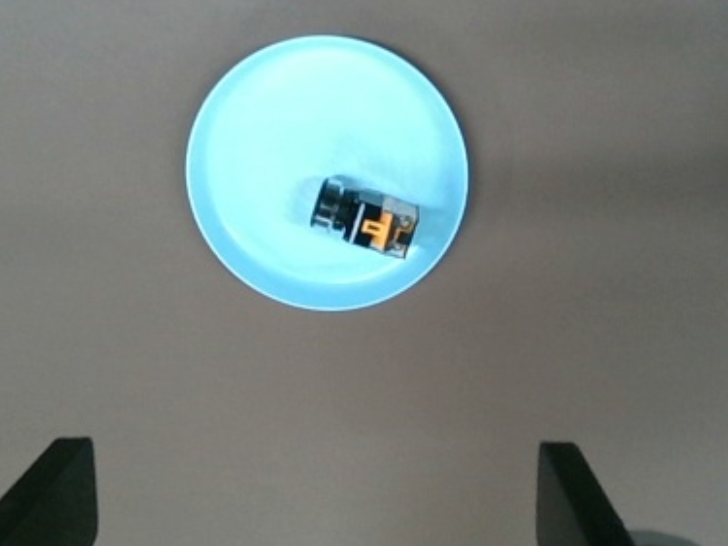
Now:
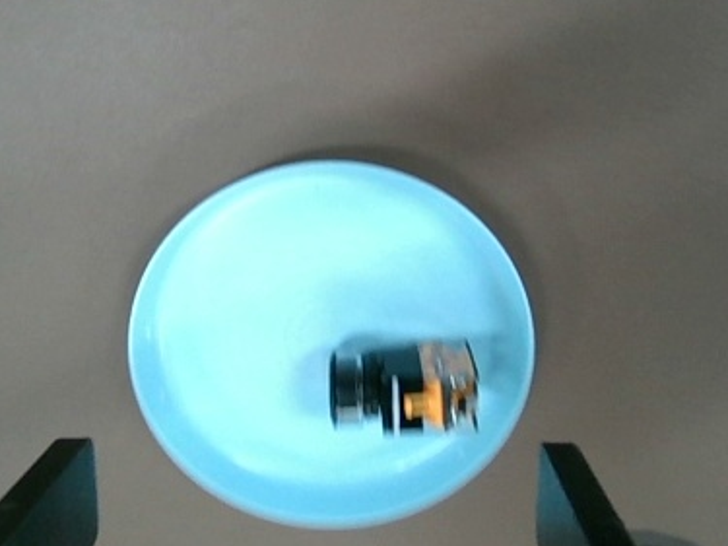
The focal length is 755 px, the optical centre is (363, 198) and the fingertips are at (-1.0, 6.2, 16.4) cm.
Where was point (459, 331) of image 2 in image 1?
[414, 194]
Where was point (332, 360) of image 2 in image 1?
[324, 183]
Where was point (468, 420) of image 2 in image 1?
[402, 249]
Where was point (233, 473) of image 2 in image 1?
[231, 247]
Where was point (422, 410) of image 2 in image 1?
[373, 230]
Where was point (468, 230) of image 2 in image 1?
[441, 118]
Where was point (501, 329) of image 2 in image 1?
[443, 202]
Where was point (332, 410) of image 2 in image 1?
[313, 219]
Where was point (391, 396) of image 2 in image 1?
[356, 215]
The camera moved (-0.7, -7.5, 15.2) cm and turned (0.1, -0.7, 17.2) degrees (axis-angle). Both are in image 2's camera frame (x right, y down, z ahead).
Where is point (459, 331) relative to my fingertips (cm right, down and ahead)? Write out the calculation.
In image 1: (414, 194)
Lens distortion: small
Corrected for the turn = (414, 194) rotated by (-0.1, 0.7, -17.2) degrees = (420, 179)
Disparity in y = 179 − 331 = -152 px
Pixels from centre = 179 − 198 = -19 px
Depth = (focal length × move down − pixels from centre × move ahead) / disparity = (755 × (-7.5) − (-19) × 15.2) / (-152) = (-5662.5 − (-288.8)) / (-152) = -5373.7 / (-152) = 35.4 cm
Right of the camera = (x − centre x) × depth / focal length = (459 − 363) × 35.4 / 755 = 4.5 cm
Down from the camera = (y − centre y) × depth / focal length = (331 − 198) × 35.4 / 755 = 6.2 cm
Offset = (right, down, depth) − fingertips = (4.5, 6.2, 35.4) − (-1.0, 6.2, 16.4) = (5.5, 0.0, 19.0) cm
Between the fingers? no
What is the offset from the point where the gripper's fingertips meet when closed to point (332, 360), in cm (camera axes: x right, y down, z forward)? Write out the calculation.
In image 1: (324, 183)
Lens distortion: small
Corrected for the turn = (324, 183) rotated by (-0.1, 0.7, -17.2) degrees = (331, 195)
Disparity in y = 195 − 360 = -165 px
Pixels from centre = 195 − 198 = -3 px
Depth = (focal length × move down − pixels from centre × move ahead) / disparity = (755 × (-7.5) − (-3) × 15.2) / (-165) = (-5662.5 − (-45.6)) / (-165) = -5616.9 / (-165) = 34.0 cm
Right of the camera = (x − centre x) × depth / focal length = (332 − 363) × 34.0 / 755 = -1.4 cm
Down from the camera = (y − centre y) × depth / focal length = (360 − 198) × 34.0 / 755 = 7.3 cm
Offset = (right, down, depth) − fingertips = (-1.4, 7.3, 34.0) − (-1.0, 6.2, 16.4) = (-0.4, 1.1, 17.6) cm
Between the fingers? no
